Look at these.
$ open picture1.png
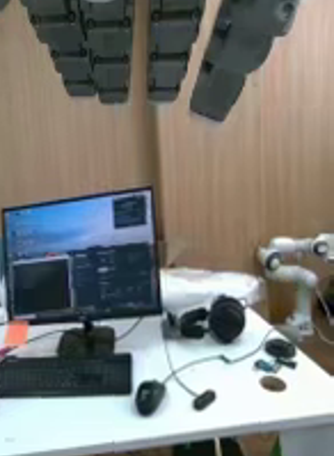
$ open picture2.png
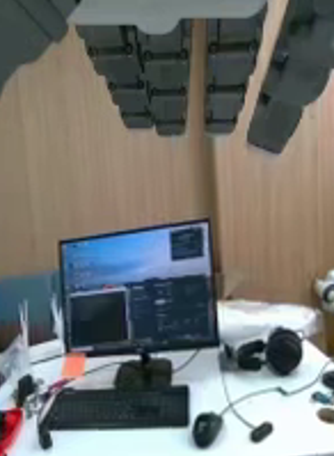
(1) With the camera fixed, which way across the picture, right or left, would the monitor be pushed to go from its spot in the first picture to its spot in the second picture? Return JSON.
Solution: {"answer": "right"}
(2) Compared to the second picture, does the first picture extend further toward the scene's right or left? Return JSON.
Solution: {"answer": "right"}
